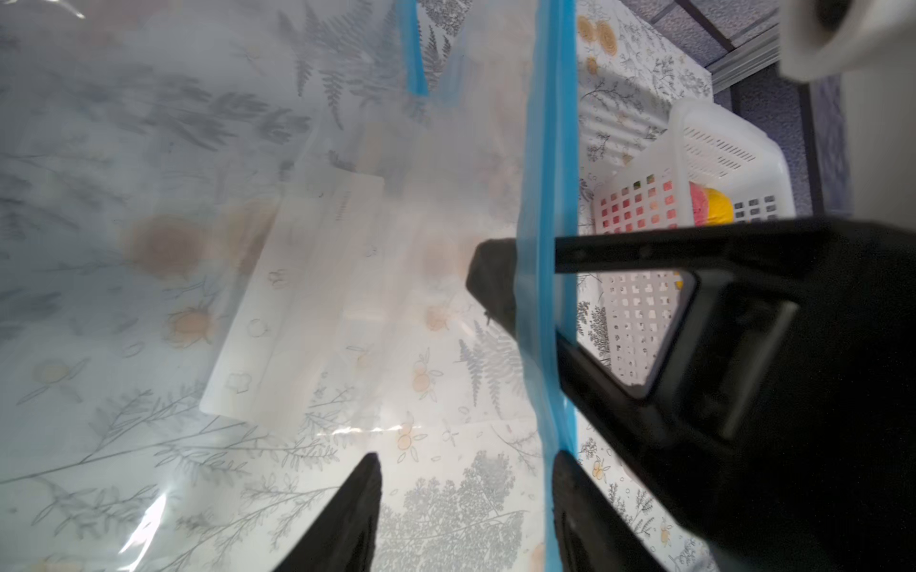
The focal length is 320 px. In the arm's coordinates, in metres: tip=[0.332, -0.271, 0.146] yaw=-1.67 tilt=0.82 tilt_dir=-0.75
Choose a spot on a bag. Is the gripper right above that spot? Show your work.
Bag: pixel (296, 248)
Where the gripper would land: (351, 398)
Gap right in the picture: about -0.036 m
Gap up in the picture: about 0.084 m
Picture right, in the arm's axes = (cos(yaw), sin(yaw)) = (cos(-1.67), sin(-1.67)) = (-0.099, -0.995)
Picture up, in the arm's axes = (-sin(yaw), cos(yaw)) = (0.995, -0.099)
Move = gap right * picture right + gap up * picture up = -0.036 * (-0.099, -0.995) + 0.084 * (0.995, -0.099) = (0.087, 0.028) m
Target = tip + move = (0.332, -0.271) + (0.087, 0.028) = (0.419, -0.243) m
Length of the move = sqrt(0.087^2 + 0.028^2) = 0.091 m
Lined up (within 0.02 m)? 0.091 >= 0.02, so no
